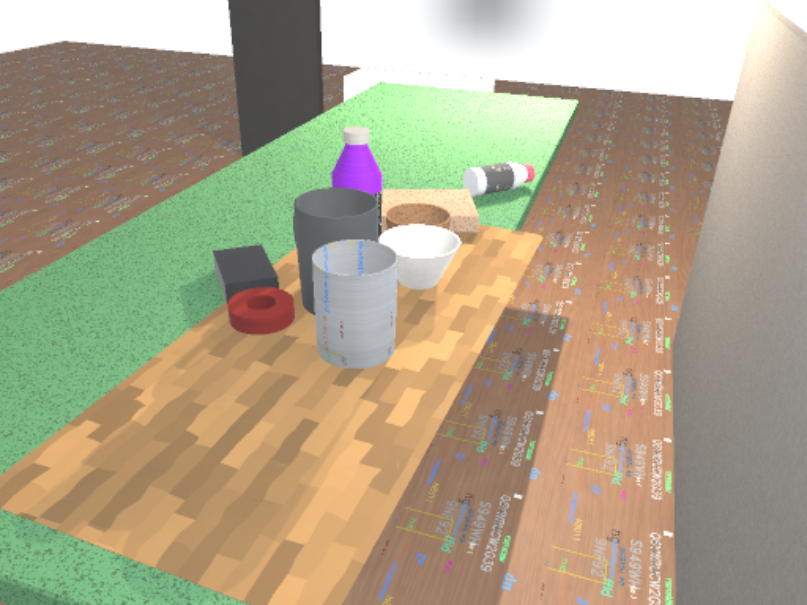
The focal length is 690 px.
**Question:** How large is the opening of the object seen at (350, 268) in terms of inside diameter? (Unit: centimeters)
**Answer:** 7.8 centimetres

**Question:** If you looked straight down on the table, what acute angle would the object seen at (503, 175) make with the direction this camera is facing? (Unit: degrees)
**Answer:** 60°

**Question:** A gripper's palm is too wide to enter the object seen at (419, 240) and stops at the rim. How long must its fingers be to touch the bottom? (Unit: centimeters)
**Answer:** 4.8 centimetres

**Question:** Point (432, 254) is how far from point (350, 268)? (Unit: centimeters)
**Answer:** 17.1 centimetres

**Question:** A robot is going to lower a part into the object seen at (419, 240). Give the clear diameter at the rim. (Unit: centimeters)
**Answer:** 9.0 centimetres

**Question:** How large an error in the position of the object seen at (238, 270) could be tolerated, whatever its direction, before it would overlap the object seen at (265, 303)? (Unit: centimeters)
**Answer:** 0.6 centimetres

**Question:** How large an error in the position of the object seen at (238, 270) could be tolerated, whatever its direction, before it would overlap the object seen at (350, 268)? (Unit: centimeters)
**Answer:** 9.9 centimetres

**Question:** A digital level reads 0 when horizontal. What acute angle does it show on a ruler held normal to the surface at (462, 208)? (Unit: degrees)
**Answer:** 89°

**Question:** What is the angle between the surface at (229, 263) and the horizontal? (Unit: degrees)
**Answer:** 1°

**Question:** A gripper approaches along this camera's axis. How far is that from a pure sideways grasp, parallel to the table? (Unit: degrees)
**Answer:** 29°

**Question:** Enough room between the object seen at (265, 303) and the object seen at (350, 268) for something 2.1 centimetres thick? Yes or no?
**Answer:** yes

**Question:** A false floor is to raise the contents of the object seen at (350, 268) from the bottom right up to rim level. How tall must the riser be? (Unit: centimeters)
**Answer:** 9.6 centimetres

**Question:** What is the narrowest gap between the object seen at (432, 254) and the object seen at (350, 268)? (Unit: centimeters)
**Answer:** 7.6 centimetres

